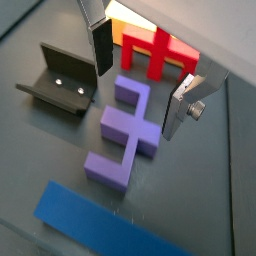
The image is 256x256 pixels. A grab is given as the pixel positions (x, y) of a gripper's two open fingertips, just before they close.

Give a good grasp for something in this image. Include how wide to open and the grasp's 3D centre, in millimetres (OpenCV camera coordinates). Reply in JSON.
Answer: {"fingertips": [[114, 149], [144, 165]], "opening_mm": 55, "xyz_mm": [7, 38, 265]}

